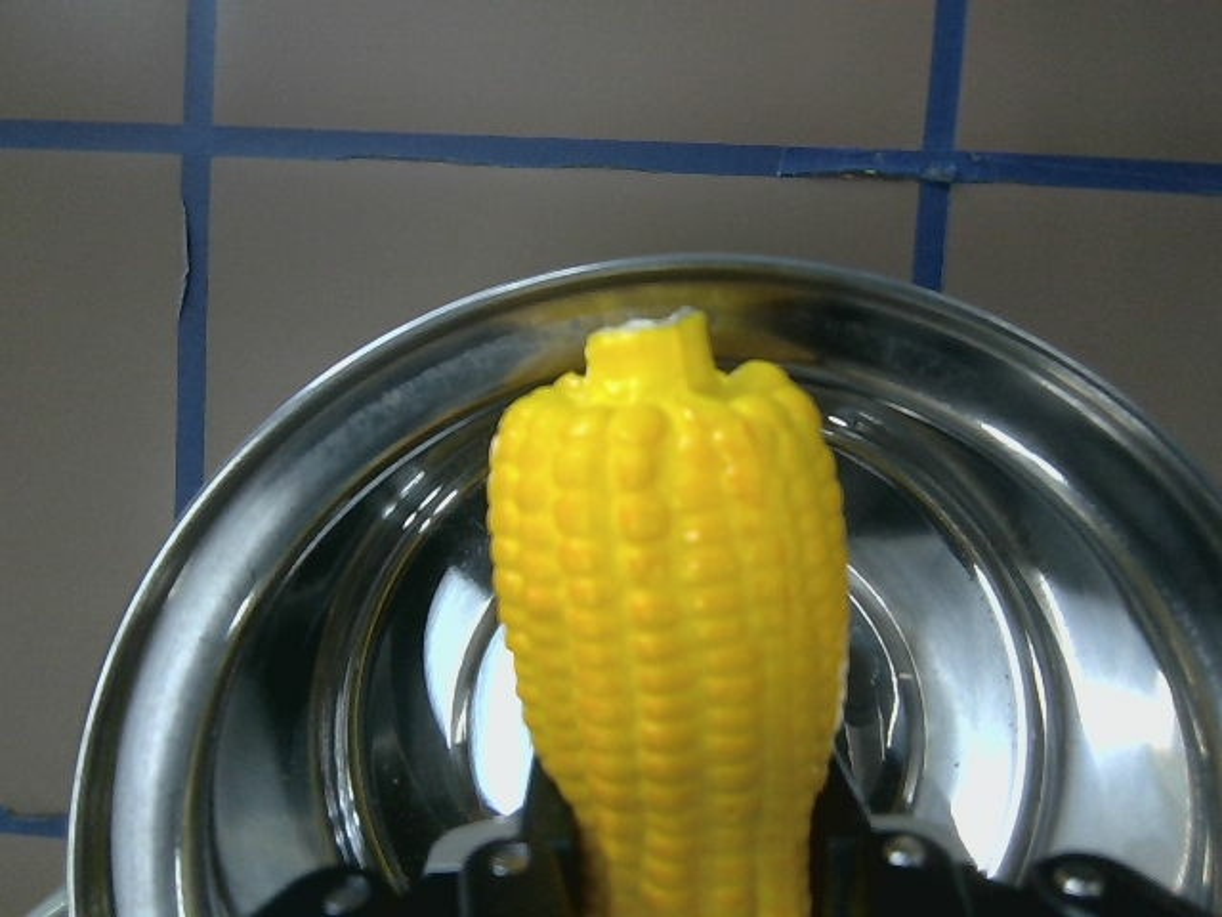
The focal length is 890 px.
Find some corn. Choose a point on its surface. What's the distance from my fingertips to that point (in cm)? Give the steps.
Where the fingertips would meet: at (680, 780), depth ≈ 16.0 cm
Corn: at (669, 520), depth ≈ 12.1 cm
Forward = object depth - fingertip depth = 12.1 - 16.0 = -3.9 cm
Right of the fingertips ≈ -0.5 cm
Down from the fingertips ≈ -5.0 cm
Total distance = √(forward² + right² + down²) = √((-3.9)² + (-0.5)² + (-5.0)²) = 6.4 cm
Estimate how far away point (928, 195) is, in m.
0.281
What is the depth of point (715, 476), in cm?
12.2
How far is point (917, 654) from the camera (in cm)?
24.6
